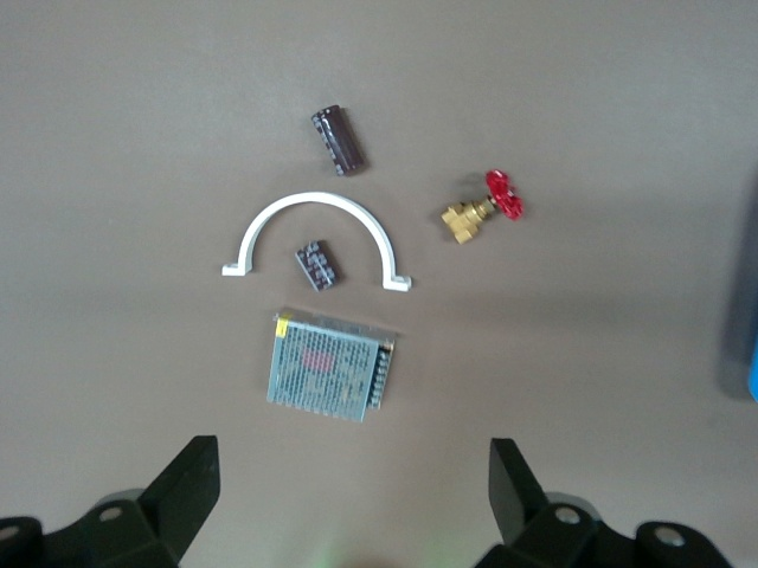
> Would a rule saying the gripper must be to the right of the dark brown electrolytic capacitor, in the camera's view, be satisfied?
Yes
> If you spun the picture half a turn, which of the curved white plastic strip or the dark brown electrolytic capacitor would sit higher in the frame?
The curved white plastic strip
